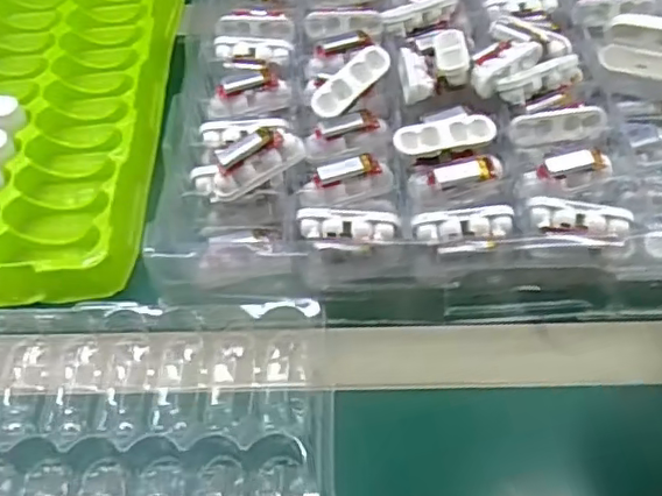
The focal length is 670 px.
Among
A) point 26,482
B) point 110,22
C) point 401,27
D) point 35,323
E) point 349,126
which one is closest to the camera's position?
point 26,482

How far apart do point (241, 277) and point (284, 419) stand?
101 mm

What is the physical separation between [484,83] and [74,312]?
0.296m

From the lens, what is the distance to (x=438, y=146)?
1.372 feet

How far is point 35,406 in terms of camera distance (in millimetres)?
382

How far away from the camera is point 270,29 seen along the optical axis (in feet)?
1.737

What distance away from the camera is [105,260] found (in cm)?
42.1

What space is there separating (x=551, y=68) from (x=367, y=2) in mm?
184

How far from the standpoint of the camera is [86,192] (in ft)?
1.608

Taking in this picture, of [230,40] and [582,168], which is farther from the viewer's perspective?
[230,40]

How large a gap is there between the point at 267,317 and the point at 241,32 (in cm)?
25.9

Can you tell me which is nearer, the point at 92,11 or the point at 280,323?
the point at 280,323

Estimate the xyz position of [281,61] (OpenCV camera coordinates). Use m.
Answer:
(-0.038, -0.143, 0.511)

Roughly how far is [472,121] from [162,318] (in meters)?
0.226

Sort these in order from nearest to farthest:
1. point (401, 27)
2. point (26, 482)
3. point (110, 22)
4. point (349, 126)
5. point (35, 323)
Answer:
point (26, 482) < point (35, 323) < point (349, 126) < point (401, 27) < point (110, 22)

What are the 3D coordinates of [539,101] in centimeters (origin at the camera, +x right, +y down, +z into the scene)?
(13.9, -9.8, 44.7)

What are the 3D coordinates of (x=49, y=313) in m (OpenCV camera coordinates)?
(-0.166, 0.039, 0.394)

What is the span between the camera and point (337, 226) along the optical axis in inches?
16.14

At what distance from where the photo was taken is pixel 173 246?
41.3 centimetres

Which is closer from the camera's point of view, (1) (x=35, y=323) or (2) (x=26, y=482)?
(2) (x=26, y=482)

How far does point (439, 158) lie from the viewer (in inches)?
16.86

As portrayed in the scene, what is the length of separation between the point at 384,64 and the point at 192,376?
0.237m

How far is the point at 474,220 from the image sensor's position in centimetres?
40.8
